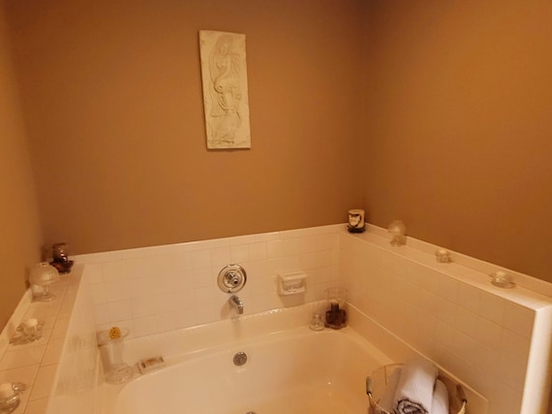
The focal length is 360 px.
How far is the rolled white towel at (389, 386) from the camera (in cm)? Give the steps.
Opposite edges: (395, 366), (384, 410)
Physical size: about 19.1 cm
Apparent size = sqrt((395 - 384)^2 + (410 - 366)^2) = 45 px
Depth = focal length * physical size / apparent size = 360 * 19.1 / 45 = 152.8 cm
